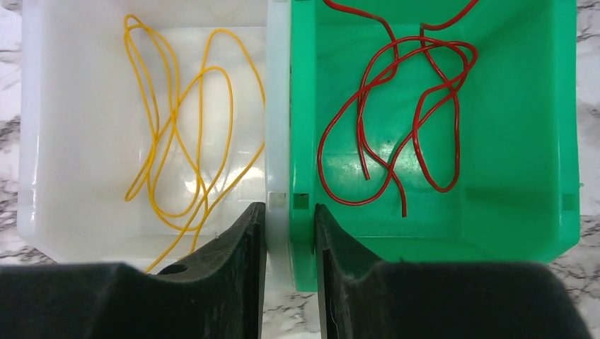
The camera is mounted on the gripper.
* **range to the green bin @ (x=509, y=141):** 6.5 inches
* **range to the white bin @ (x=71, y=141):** 6.1 inches
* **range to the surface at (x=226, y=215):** 8.2 inches
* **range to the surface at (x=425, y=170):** 8.0 inches
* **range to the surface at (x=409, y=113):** 8.1 inches
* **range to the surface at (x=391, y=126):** 8.1 inches
